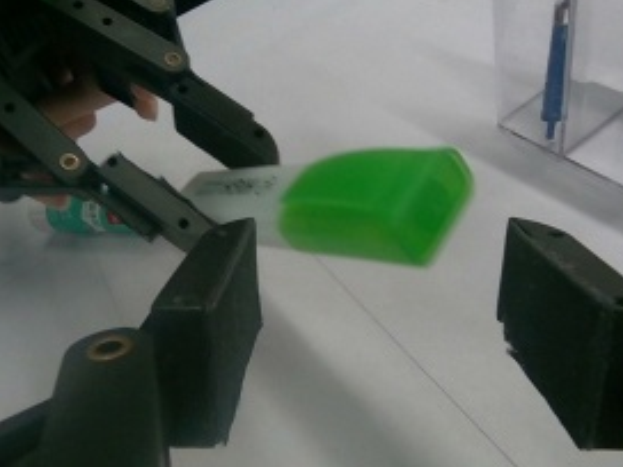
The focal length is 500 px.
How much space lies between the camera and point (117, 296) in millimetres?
259

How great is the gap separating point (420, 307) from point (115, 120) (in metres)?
0.294

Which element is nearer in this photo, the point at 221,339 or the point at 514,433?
the point at 221,339

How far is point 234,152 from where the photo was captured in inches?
6.25

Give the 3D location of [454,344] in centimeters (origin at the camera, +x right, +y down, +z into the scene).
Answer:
(5.5, 4.2, 18.7)

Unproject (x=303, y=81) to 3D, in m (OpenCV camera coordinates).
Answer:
(-0.005, -0.107, 0.349)

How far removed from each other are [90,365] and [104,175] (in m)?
0.088

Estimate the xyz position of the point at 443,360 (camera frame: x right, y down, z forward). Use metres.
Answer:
(0.049, 0.048, 0.184)

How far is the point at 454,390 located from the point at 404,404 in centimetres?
1.9

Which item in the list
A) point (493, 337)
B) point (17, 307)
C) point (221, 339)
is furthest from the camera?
point (17, 307)

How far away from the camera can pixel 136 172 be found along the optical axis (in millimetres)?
142

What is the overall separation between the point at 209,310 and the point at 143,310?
19.1cm

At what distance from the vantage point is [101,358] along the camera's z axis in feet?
0.216

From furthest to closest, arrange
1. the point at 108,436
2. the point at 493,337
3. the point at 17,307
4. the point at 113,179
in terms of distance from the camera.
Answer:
the point at 17,307
the point at 493,337
the point at 113,179
the point at 108,436

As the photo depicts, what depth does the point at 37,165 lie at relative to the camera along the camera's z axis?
14.4cm

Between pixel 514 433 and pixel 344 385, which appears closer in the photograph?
pixel 514 433

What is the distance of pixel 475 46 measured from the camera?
0.316 meters

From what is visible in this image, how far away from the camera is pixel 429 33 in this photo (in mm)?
344

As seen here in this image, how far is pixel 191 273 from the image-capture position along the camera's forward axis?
0.079 m

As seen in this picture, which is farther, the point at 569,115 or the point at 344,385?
the point at 569,115

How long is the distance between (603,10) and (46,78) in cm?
20.6

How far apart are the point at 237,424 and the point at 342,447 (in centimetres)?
4.3

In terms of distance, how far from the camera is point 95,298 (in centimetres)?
26.3
